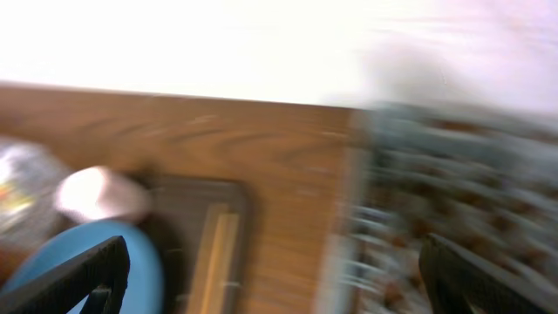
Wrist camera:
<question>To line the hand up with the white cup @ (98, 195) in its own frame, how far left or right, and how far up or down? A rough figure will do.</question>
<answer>Left: 23 centimeters, down: 12 centimeters.</answer>
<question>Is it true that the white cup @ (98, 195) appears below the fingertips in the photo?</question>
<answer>No.</answer>
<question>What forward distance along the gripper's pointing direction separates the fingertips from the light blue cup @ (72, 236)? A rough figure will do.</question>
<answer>22 centimeters.</answer>
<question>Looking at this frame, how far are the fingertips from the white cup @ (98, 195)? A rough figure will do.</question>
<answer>34 centimeters.</answer>
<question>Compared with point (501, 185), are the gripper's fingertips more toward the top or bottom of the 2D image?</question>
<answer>Bottom.</answer>
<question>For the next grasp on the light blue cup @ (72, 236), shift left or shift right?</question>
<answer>Left.</answer>
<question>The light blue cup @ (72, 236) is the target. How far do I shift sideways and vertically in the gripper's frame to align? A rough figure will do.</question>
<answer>Left: 27 centimeters, down: 18 centimeters.</answer>
